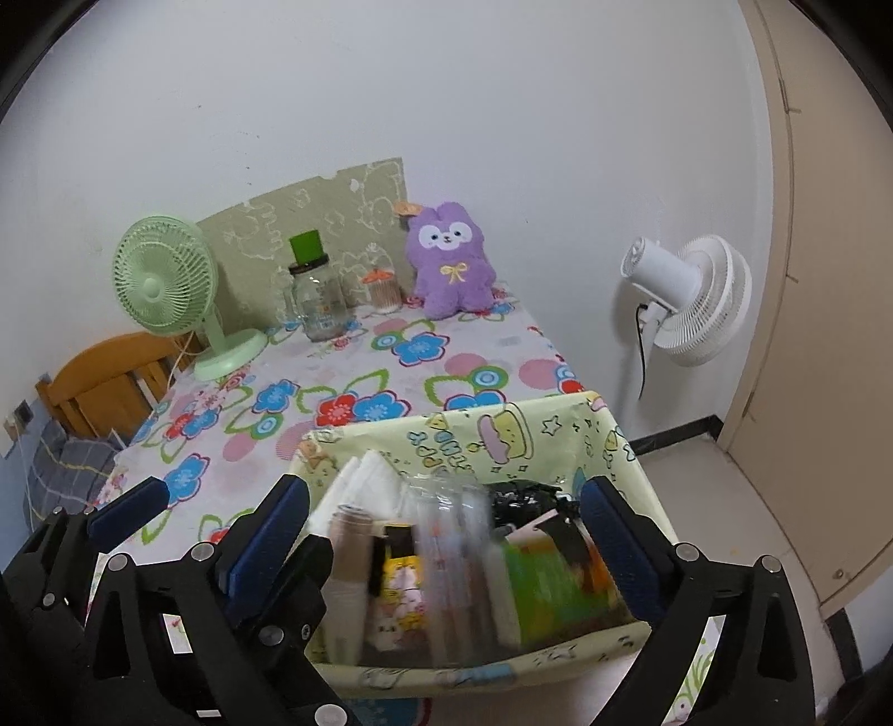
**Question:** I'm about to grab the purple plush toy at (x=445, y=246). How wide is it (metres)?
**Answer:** 0.122 m

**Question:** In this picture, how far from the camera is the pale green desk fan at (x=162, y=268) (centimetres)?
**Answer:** 37.1 cm

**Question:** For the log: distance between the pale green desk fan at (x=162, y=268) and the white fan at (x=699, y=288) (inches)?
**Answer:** 36.3 in

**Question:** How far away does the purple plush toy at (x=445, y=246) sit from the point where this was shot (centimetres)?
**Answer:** 53.5 cm

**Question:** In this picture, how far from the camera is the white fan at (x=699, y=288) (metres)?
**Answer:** 0.503 m

